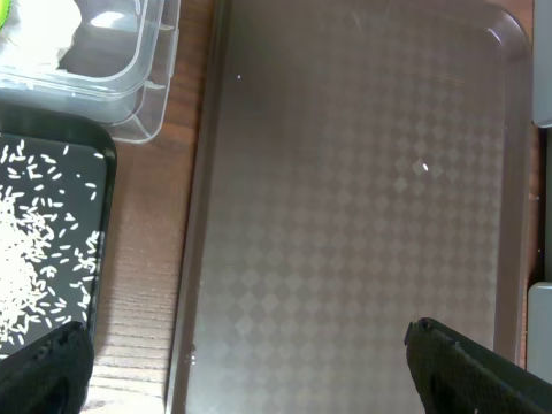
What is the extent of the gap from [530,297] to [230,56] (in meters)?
0.346

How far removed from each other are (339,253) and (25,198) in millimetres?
234

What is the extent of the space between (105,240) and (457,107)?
1.057 ft

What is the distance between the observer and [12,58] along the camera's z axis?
0.218 metres

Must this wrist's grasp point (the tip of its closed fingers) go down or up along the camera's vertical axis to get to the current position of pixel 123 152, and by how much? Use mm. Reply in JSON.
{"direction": "up", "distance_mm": 73}

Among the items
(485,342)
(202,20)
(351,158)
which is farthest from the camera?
(485,342)

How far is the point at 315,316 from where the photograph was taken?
0.976 ft

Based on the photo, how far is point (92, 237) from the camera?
24.7cm

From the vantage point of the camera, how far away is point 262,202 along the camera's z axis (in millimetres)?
289

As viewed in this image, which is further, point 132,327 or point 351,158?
point 351,158

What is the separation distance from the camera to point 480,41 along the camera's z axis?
1.202ft

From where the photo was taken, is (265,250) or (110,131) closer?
(110,131)

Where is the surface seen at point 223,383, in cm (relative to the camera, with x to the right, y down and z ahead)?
(-3.9, 13.0, 27.1)

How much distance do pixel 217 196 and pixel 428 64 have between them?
22.7cm

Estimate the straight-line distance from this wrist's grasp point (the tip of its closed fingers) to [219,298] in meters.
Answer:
0.185

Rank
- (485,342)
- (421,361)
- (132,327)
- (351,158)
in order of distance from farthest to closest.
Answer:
1. (485,342)
2. (351,158)
3. (132,327)
4. (421,361)

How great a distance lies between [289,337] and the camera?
0.949ft

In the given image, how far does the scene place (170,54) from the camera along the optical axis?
0.891 feet

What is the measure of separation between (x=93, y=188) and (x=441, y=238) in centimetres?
28.8

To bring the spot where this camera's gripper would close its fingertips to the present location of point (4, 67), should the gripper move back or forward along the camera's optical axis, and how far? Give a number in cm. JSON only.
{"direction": "forward", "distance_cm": 5.7}

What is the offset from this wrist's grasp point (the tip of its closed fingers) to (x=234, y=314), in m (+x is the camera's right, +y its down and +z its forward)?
(-0.023, 0.046, 0.182)

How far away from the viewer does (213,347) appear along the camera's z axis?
270mm

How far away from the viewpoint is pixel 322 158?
0.308 m

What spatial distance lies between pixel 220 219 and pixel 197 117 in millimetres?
78

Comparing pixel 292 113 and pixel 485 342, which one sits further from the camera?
pixel 485 342

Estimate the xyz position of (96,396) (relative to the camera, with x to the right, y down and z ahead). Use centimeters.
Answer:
(-12.3, 12.9, 24.4)

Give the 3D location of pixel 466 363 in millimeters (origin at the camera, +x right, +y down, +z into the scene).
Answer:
(40, 33, 81)
